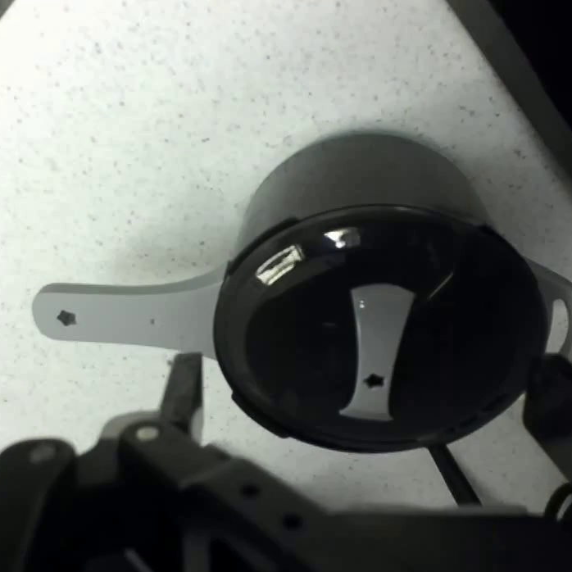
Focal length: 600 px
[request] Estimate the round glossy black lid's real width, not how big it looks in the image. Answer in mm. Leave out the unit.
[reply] 111
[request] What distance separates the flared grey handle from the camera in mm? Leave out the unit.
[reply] 198
